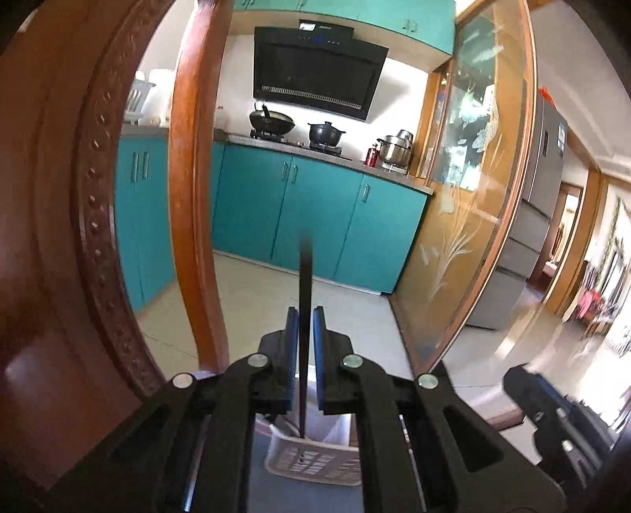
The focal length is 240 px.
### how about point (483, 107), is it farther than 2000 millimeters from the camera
No.

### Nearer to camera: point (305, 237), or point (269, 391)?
Point (269, 391), I think.

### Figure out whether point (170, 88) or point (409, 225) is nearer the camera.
Point (170, 88) sits closer.

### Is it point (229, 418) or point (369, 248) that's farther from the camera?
Point (369, 248) is farther.

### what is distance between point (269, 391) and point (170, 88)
Straight line: 1082 millimeters.

